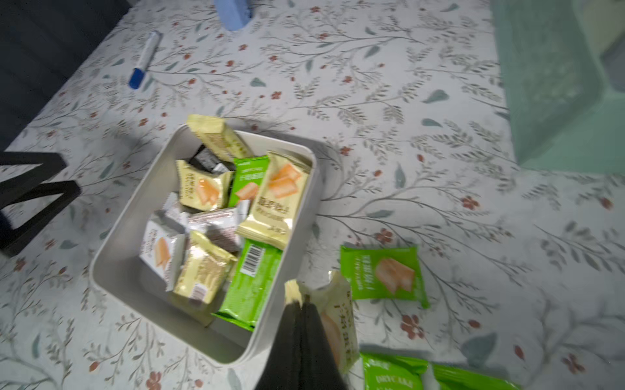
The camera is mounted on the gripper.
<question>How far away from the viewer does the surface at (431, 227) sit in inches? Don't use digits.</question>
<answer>Nine inches.</answer>
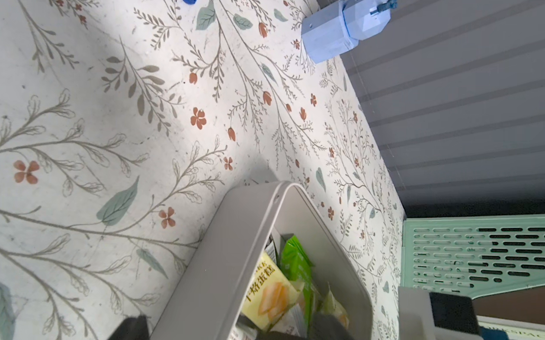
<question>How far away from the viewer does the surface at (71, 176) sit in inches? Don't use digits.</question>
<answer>Six inches.</answer>
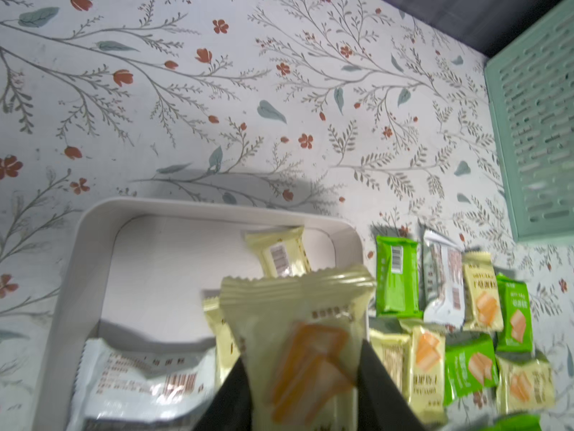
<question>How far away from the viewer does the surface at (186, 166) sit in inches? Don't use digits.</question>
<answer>Nine inches.</answer>
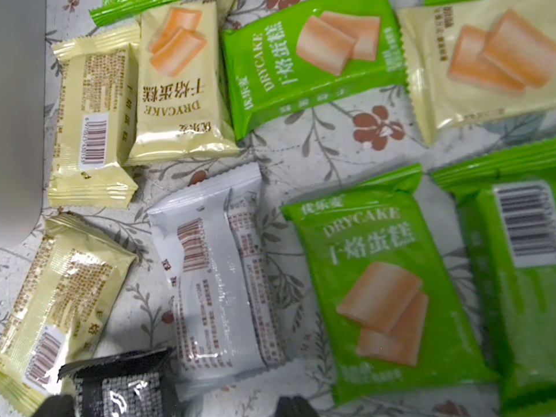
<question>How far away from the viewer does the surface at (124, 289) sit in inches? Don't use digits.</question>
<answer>Seven inches.</answer>
